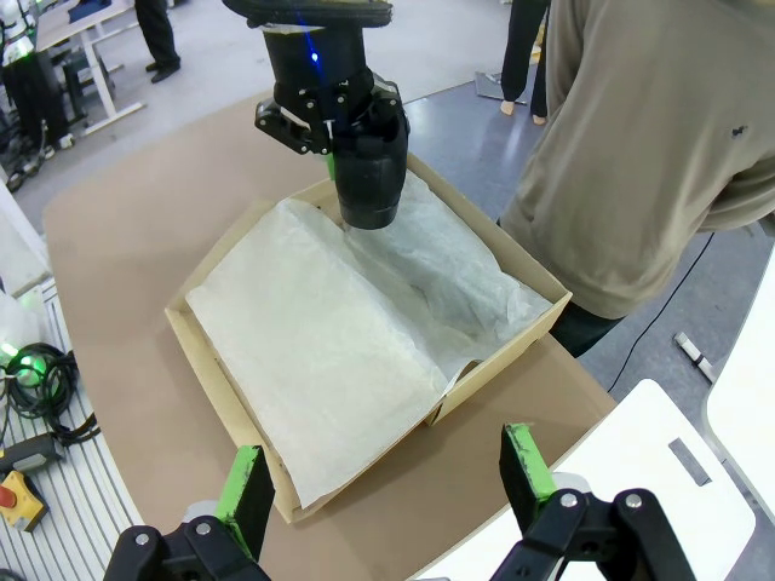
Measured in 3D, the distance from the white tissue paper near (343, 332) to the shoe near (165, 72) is 117.2 inches.
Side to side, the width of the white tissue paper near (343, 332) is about 14.2 inches.
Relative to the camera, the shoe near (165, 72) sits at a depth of 97.3 inches.
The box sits 22.1 inches from the camera.
